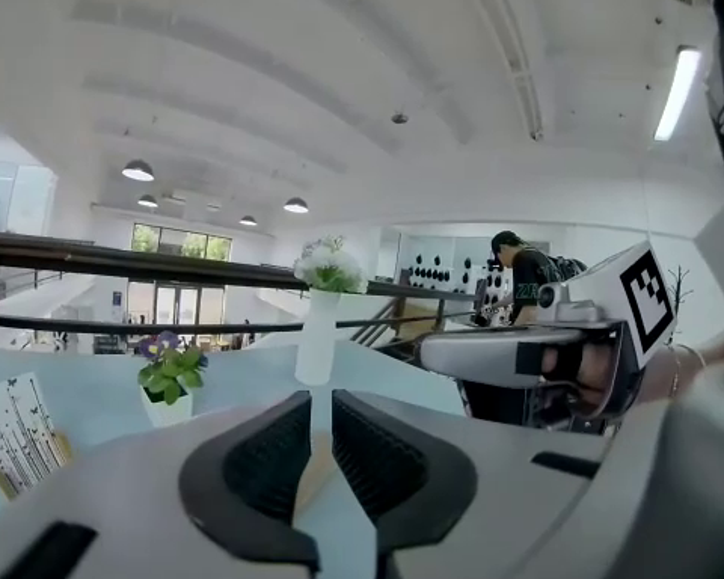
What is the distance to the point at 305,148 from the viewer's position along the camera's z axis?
3814 millimetres

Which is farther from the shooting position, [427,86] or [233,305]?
[233,305]

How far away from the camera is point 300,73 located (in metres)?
2.25

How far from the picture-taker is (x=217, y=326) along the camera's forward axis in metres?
0.68

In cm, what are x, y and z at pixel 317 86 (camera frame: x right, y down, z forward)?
(-51.0, -288.8, 251.7)

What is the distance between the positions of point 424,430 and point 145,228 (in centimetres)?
711.8

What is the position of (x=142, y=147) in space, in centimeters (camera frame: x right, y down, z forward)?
(-395.9, -268.9, 255.6)

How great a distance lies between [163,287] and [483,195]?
7.49 metres

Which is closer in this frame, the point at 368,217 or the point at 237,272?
the point at 237,272

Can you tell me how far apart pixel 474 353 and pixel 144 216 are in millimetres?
7134

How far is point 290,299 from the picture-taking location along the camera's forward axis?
5.25 meters

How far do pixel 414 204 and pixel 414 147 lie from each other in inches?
41.25

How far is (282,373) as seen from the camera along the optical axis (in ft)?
1.81

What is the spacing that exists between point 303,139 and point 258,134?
0.83 meters

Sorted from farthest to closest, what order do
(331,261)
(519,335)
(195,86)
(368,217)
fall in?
(368,217) > (195,86) > (331,261) > (519,335)

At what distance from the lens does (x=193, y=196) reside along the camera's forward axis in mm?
4420

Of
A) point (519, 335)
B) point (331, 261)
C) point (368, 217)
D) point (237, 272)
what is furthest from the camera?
point (368, 217)

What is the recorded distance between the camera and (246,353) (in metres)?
0.61

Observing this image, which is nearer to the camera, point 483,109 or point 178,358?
point 178,358

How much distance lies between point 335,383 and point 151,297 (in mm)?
6783

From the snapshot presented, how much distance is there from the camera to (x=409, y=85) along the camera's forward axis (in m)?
2.39

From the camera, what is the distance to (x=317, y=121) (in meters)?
3.19

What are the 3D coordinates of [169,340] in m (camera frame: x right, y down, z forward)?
(-0.263, 0.076, 0.245)
